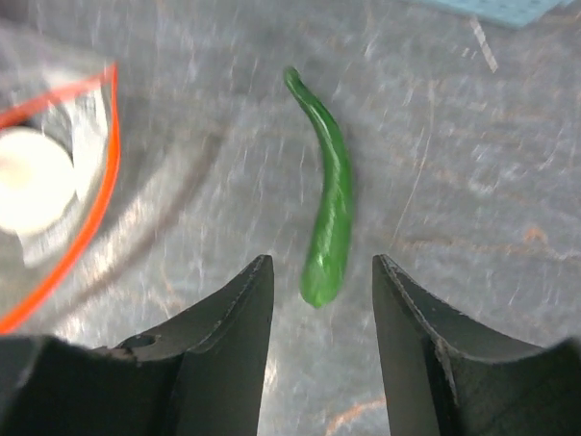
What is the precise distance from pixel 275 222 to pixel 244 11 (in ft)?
0.512

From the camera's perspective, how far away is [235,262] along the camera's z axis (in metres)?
0.306

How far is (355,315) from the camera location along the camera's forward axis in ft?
1.016

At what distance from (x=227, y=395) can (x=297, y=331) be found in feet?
0.776

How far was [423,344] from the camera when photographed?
7.0 centimetres

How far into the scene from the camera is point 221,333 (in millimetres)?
80

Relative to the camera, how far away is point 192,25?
30.4 cm

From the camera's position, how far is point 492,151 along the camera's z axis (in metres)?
0.313

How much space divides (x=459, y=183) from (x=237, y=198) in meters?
0.170

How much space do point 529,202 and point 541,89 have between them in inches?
3.58

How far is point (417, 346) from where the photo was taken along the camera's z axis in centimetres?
7.1

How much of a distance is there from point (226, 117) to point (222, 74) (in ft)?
0.103

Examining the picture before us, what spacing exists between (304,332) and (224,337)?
24.0 centimetres

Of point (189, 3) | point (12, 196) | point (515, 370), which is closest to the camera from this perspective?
point (515, 370)

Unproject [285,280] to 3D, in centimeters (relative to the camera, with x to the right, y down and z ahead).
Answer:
(-0.3, 4.6, 30.8)

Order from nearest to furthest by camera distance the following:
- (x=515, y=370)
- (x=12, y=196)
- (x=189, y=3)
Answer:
1. (x=515, y=370)
2. (x=12, y=196)
3. (x=189, y=3)

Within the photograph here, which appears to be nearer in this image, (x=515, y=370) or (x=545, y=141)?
(x=515, y=370)

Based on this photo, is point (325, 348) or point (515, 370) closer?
point (515, 370)

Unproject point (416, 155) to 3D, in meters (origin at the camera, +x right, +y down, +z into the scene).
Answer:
(0.097, -0.048, 0.310)

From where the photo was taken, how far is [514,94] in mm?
313

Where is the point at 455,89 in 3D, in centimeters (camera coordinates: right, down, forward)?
(12.8, -10.0, 31.1)

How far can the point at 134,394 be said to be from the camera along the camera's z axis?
0.160 feet
